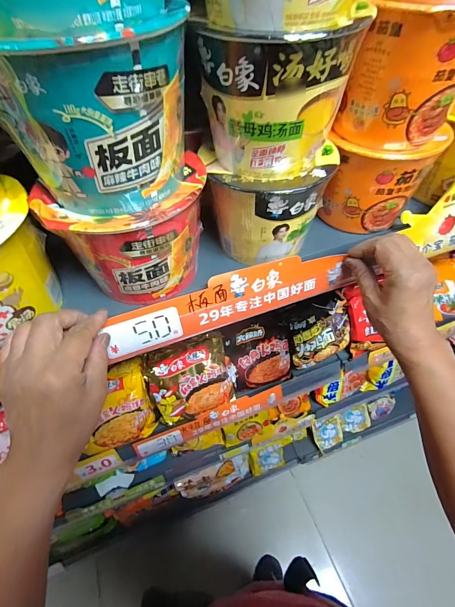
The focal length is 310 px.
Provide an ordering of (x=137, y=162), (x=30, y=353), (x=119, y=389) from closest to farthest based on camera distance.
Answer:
(x=137, y=162), (x=30, y=353), (x=119, y=389)

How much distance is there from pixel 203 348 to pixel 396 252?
0.365 meters

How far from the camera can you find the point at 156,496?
1.064 metres

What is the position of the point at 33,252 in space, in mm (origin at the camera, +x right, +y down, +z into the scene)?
(-167, -44, 271)

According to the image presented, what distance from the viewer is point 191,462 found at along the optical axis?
878 millimetres

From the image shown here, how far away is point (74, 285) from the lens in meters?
0.360

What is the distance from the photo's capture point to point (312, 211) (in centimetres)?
31.1

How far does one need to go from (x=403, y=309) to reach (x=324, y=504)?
1.319 meters

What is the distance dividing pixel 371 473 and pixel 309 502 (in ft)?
0.925

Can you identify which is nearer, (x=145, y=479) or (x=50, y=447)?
(x=50, y=447)

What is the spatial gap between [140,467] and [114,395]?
42.3cm

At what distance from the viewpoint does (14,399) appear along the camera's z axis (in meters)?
0.238

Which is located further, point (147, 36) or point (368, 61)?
point (368, 61)

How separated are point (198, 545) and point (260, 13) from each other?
1749 mm

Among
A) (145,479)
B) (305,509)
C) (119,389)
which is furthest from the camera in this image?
(305,509)

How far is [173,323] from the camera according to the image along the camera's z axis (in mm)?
331

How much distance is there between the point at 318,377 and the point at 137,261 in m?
0.534

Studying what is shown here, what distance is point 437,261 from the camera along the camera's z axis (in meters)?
0.710

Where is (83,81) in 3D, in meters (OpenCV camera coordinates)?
(-0.077, -0.118, 0.167)

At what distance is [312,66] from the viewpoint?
20.5 cm

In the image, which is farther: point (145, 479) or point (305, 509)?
point (305, 509)

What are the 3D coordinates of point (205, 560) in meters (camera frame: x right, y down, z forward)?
(-0.096, 1.126, 1.377)

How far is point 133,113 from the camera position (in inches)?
7.51
